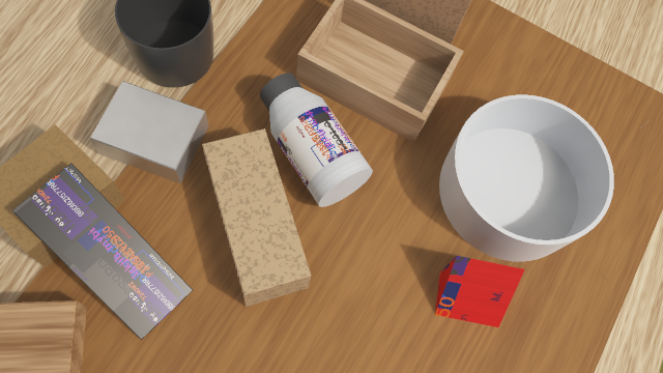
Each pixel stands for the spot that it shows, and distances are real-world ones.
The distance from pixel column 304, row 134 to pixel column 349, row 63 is 9.8 cm.
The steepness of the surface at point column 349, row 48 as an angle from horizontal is 0°.
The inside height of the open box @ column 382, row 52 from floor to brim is 3.3 cm.
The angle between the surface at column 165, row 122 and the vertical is 90°.
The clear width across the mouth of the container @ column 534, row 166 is 10.5 cm.
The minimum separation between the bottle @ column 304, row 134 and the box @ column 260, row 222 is 0.6 cm.
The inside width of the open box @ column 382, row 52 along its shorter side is 6.0 cm.
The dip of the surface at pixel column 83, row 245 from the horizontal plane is 24°.
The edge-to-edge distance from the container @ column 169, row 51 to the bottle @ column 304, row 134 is 5.0 cm.
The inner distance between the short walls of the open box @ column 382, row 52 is 9.5 cm.
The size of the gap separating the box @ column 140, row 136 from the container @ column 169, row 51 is 1.6 cm.
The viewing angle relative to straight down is 22°.
